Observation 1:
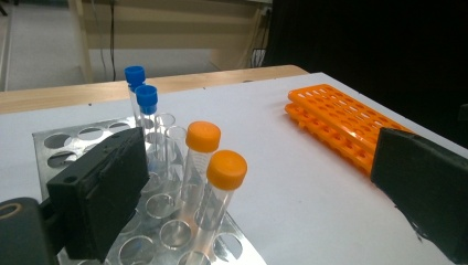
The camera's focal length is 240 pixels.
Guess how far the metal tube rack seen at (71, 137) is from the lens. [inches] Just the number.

7.7

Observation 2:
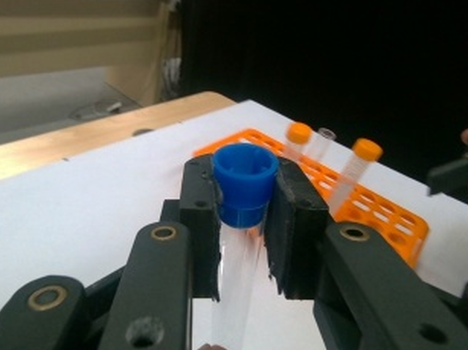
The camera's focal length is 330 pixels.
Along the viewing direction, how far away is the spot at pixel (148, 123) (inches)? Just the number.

21.8

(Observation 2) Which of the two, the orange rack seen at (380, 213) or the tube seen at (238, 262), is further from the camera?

orange rack

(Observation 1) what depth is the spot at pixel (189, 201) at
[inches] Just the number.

6.6

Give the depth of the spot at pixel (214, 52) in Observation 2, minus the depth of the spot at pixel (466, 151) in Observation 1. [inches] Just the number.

40.0

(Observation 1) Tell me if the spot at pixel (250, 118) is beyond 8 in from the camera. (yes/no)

yes

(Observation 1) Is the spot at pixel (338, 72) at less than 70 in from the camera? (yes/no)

yes

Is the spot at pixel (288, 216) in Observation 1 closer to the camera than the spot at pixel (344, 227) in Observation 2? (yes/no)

no

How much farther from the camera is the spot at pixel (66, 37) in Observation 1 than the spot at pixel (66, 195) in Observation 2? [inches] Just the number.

76.6

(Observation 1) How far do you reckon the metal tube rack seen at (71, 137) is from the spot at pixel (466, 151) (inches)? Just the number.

25.6

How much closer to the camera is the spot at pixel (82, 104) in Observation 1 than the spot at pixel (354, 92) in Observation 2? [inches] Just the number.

31.5

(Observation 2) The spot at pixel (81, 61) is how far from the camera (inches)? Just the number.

61.3

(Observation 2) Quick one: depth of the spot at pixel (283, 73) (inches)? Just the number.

52.2

